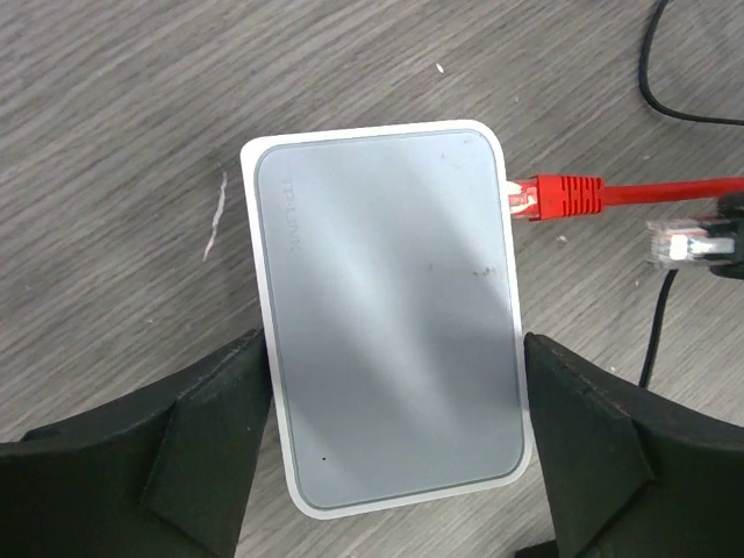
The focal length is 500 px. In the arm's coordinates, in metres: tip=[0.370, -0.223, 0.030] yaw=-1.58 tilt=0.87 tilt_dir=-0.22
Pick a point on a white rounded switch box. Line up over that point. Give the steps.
White rounded switch box: pixel (385, 326)
Going straight down, the gripper lands at: (398, 342)
Gap right in the picture ≈ -0.007 m
Gap up in the picture ≈ 0.007 m
Picture right, in the arm's axes = (cos(yaw), sin(yaw)) = (cos(-1.58), sin(-1.58)) = (-0.009, -1.000)
Picture up, in the arm's axes = (-sin(yaw), cos(yaw)) = (1.000, -0.009)
Move = gap right × picture right + gap up × picture up = -0.007 × (-0.009, -1.000) + 0.007 × (1.000, -0.009) = (0.007, 0.007) m
Goal = tip + move = (0.370, -0.223) + (0.007, 0.007) = (0.377, -0.216) m
Length of the move = √(0.007² + 0.007²) = 0.010 m
Lined up before moving (within 0.02 m)? 0.010 < 0.02, so yes
